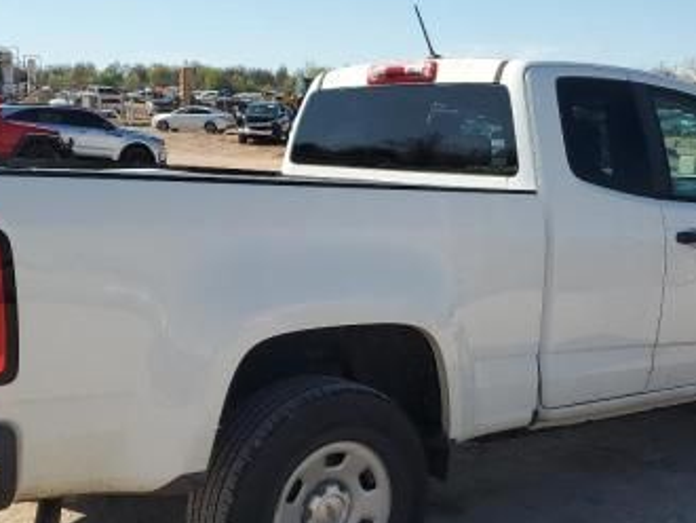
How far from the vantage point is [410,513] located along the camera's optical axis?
148 inches

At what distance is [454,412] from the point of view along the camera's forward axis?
389cm

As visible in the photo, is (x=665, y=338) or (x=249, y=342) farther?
(x=665, y=338)

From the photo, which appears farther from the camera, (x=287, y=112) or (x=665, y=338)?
(x=287, y=112)

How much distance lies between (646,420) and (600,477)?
1.16m

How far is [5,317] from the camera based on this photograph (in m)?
2.89

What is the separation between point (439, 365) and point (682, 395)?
1537mm

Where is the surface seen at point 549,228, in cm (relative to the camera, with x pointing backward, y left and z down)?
(-408, -76, -12)

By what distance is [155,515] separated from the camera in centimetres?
466

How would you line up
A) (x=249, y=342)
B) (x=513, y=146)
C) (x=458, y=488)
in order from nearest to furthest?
1. (x=249, y=342)
2. (x=513, y=146)
3. (x=458, y=488)

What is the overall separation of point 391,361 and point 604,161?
1.25 metres

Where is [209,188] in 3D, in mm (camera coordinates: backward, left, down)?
(-3197, 402, -210)

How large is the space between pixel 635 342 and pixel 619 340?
112mm

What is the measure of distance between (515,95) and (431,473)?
5.01 ft

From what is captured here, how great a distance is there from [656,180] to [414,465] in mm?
1751

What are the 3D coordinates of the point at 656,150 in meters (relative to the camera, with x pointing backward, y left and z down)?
(-4.67, -1.33, -0.47)

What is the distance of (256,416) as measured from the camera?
3376mm

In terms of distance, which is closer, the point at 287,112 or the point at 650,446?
the point at 650,446

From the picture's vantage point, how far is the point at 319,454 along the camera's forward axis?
350 cm

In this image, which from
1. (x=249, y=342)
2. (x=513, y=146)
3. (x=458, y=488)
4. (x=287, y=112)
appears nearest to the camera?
(x=249, y=342)

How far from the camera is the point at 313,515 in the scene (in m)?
3.59

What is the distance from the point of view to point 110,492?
3.21 m

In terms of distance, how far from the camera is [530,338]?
13.3 feet
